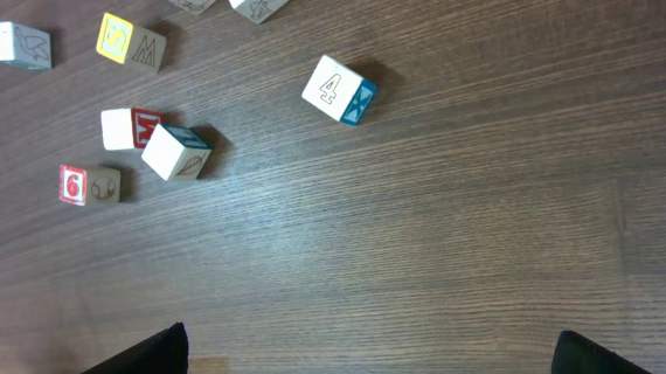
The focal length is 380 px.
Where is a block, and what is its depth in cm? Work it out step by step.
Pixel: (339, 91)
Endpoints: (312, 76), (366, 108)
Span in pixels = sqrt((366 - 312)^2 + (108 - 76)^2) = 63 px
Real span: about 3.9 cm
Distance = focal length * real span / span in pixels = 380 * 3.9 / 63 = 23.5 cm
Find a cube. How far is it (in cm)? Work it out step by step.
Pixel: (25, 41)
Endpoints: (26, 27), (26, 68)
Span in pixels = 68 - 27 = 41 px
Real span: about 3.3 cm
Distance = focal length * real span / span in pixels = 380 * 3.3 / 41 = 30.6 cm
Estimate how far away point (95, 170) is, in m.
0.305
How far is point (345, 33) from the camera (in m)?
0.255
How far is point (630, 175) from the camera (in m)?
0.213
